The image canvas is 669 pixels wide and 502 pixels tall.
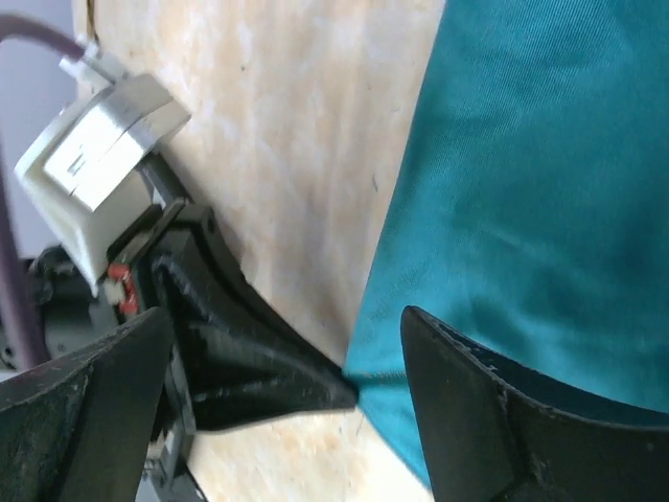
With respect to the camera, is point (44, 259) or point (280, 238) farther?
point (280, 238)

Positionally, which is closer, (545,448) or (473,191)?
(545,448)

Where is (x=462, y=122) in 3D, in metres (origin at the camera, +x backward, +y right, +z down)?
(-0.165, 0.045, -0.046)

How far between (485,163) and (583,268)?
46mm

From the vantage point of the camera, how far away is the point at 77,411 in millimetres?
80

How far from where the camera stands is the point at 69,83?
628mm

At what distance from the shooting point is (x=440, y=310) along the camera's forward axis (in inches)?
7.24

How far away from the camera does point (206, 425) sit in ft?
0.691

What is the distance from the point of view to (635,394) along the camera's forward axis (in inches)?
5.41

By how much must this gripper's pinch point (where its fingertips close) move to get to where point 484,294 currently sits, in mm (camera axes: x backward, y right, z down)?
(-21, 70, -6)

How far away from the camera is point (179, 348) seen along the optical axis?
189 millimetres

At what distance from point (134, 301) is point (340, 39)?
5.80 inches

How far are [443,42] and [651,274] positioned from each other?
98mm

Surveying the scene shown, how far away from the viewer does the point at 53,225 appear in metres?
0.156

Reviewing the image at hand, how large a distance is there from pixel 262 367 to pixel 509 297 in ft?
0.368

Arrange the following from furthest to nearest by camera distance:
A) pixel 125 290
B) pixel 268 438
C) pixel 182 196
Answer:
pixel 182 196, pixel 268 438, pixel 125 290

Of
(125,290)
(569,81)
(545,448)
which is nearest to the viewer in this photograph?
(545,448)

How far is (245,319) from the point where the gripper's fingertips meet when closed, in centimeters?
5.8

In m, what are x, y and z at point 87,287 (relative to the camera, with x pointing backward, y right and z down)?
(-0.186, -0.107, 0.016)

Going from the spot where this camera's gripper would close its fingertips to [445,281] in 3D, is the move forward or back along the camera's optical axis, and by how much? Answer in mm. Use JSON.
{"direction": "forward", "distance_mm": 32}

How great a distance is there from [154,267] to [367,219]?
0.097 m

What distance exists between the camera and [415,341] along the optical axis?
5.33 inches

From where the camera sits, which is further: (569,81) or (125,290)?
(125,290)

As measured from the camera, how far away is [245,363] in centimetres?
20.8

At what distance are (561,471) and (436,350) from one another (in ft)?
0.171

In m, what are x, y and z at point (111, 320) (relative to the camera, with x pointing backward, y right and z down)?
(-0.169, -0.087, 0.027)

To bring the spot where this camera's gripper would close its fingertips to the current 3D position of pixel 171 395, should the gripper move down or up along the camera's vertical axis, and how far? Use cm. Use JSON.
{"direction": "down", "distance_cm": 4.4}
